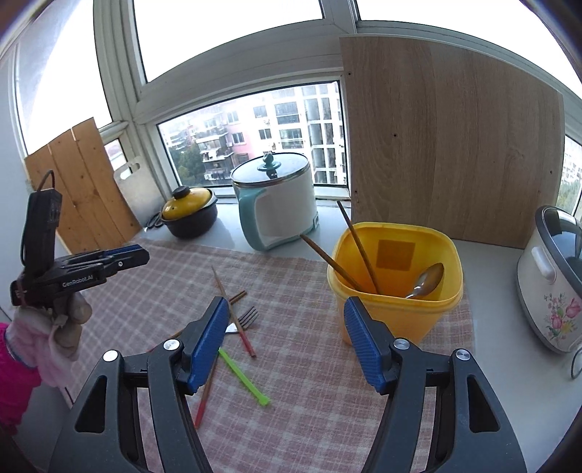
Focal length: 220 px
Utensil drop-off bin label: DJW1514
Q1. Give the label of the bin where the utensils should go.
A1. The utensils should go in the bin labelled DJW1514.

Q2. Can you tell if the yellow tub at x=397, y=287 is more than 38 cm away from the camera?
A2. no

Q3. Calculate the distance from the metal spoon at x=427, y=280 to the wooden board at x=447, y=146. Answer in cm.
A3. about 27.4 cm

Q4. Checking: how far is the spot at pixel x=359, y=219 from my camera right now (cm)?
A4. about 47.2 cm

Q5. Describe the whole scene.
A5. A table or counter with a checked cloth stands beside large windows, with sticks and other utensils scattered on the cloth and more in a tub. Small kitchen appliances, a lidded pot and wooden boards are arranged around the edges. A gloved hand holds a black device at the left, and black gripper fingers reach in from the bottom.

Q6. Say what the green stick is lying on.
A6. The checked cloth

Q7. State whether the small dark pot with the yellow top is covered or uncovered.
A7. The pot is covered by its yellow lid.

